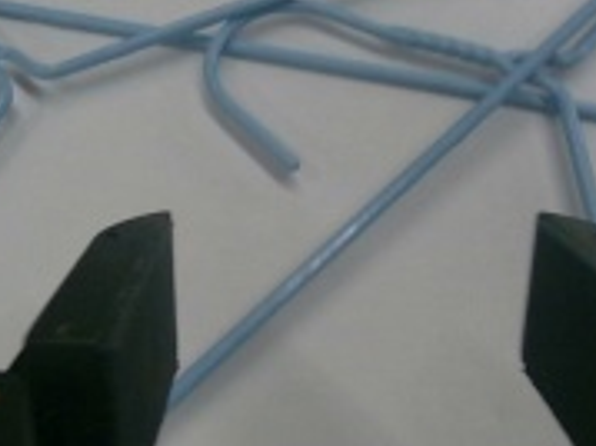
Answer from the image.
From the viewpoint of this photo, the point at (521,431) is 0.161 meters away.
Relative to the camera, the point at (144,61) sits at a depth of 0.220 meters.
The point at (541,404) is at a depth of 0.164 meters.
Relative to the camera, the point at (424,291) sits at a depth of 0.179 meters.
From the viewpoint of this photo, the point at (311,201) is 0.193 meters away.
